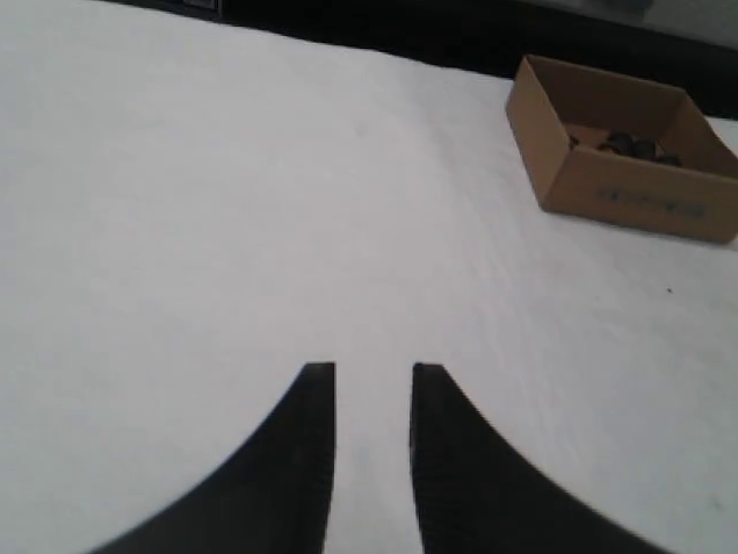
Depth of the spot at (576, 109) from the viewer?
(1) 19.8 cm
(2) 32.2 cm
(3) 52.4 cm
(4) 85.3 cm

(3) 52.4 cm

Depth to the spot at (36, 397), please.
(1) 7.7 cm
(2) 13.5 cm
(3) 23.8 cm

(3) 23.8 cm

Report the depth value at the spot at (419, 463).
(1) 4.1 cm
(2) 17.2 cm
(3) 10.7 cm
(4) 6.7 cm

(3) 10.7 cm

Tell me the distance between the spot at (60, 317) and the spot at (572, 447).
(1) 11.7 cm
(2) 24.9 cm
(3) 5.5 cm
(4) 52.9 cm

(2) 24.9 cm

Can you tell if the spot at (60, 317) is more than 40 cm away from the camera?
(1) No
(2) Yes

(1) No

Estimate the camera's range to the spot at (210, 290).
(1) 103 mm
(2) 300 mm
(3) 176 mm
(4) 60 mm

(2) 300 mm

